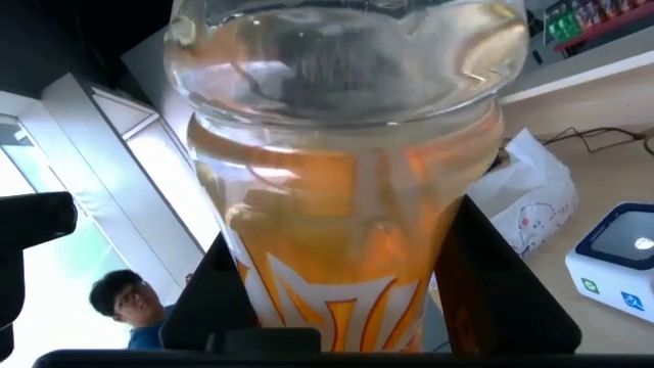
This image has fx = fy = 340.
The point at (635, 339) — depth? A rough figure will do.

Looks like 33 centimetres.

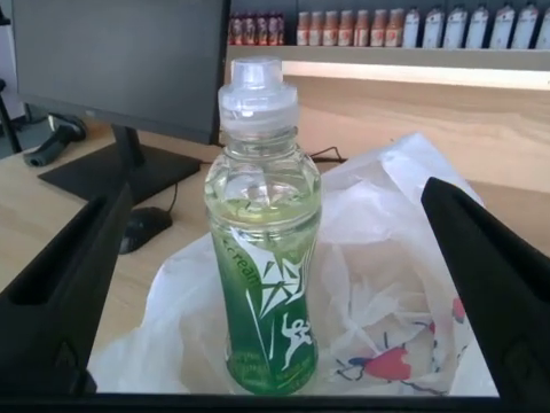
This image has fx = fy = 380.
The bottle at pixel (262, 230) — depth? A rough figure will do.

Looks like 18 centimetres.

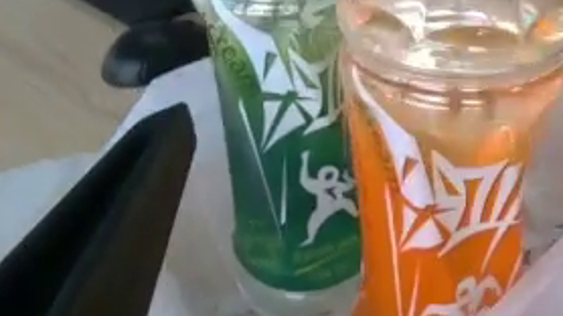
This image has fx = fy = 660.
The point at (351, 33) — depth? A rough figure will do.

Looks like 17 centimetres.

